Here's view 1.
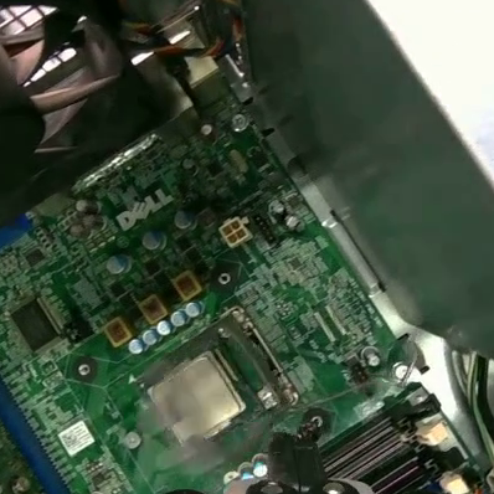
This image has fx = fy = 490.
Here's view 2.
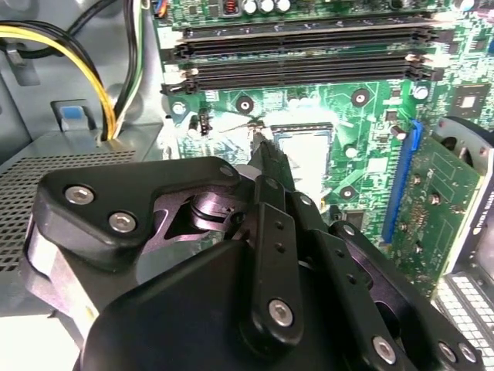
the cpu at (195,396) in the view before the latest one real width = 33 millimeters
